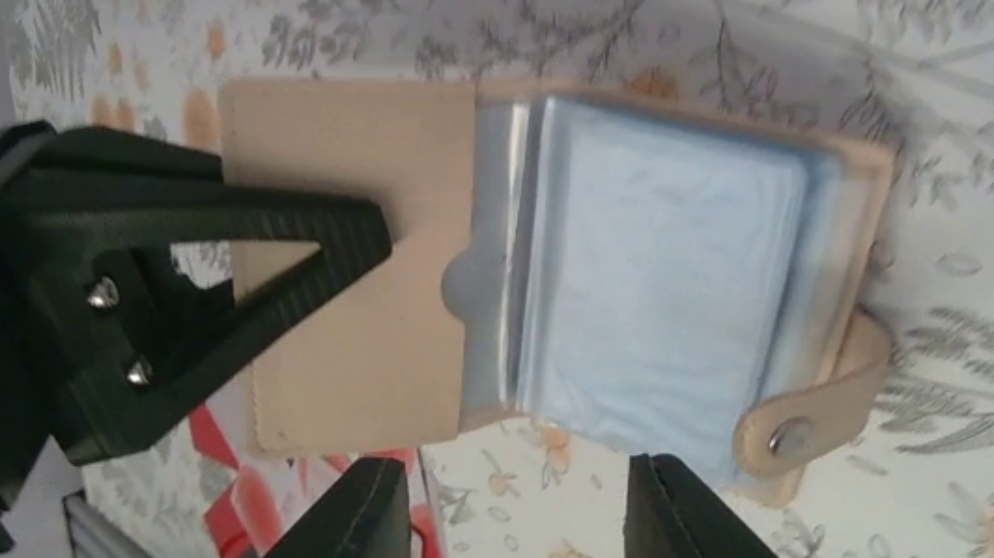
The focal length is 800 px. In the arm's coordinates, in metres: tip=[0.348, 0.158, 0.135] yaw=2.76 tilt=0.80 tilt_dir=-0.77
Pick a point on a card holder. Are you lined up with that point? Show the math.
Card holder: at (610, 293)
Spot straight below the gripper: (912, 287)
Error right in the image ≈ -0.060 m
Error up in the image ≈ -0.005 m
Image right, in the arm's axes = (cos(yaw), sin(yaw)) = (cos(2.76), sin(2.76)) = (-0.928, 0.372)
Image up, in the arm's axes = (-sin(yaw), cos(yaw)) = (-0.372, -0.928)
Move = error right × image right + error up × image up = -0.060 × (-0.928, 0.372) + (-0.005) × (-0.372, -0.928) = (0.058, -0.018) m
Goal = tip + move = (0.348, 0.158) + (0.058, -0.018) = (0.406, 0.140) m
Length of the move = √(0.058² + (-0.018)²) = 0.061 m
Lined up (within 0.02 m)? 0.061 ≥ 0.02, so no
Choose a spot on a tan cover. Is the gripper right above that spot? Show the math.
Tan cover: at (357, 377)
Spot straight below the gripper: (912, 287)
Error right in the image ≈ -0.108 m
Error up in the image ≈ -0.027 m
Image right, in the arm's axes = (cos(yaw), sin(yaw)) = (cos(2.76), sin(2.76)) = (-0.928, 0.372)
Image up, in the arm's axes = (-sin(yaw), cos(yaw)) = (-0.372, -0.928)
Move = error right × image right + error up × image up = -0.108 × (-0.928, 0.372) + (-0.027) × (-0.372, -0.928) = (0.110, -0.015) m
Goal = tip + move = (0.348, 0.158) + (0.110, -0.015) = (0.458, 0.143) m
Length of the move = √(0.110² + (-0.015)²) = 0.111 m
Lined up (within 0.02 m)? 0.111 ≥ 0.02, so no
